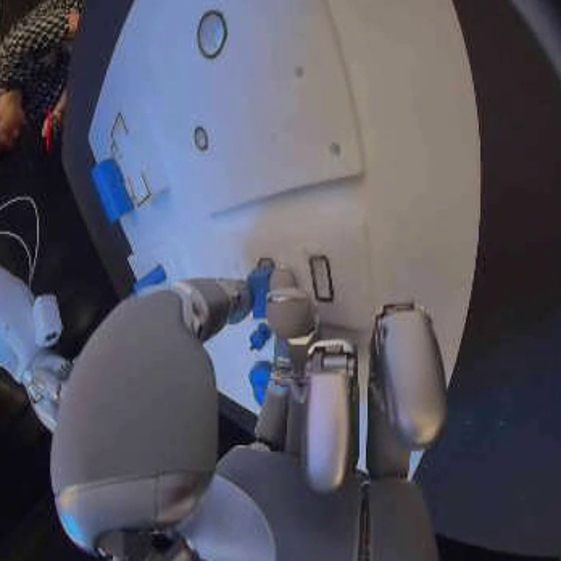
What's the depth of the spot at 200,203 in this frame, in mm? 156 mm.
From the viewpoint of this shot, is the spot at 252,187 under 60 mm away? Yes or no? No.
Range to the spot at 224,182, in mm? 132 mm.
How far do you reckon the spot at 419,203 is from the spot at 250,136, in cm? 8.6 cm.
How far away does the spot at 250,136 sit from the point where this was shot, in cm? 10.9 cm.
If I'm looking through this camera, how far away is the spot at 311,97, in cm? 8.7 cm.
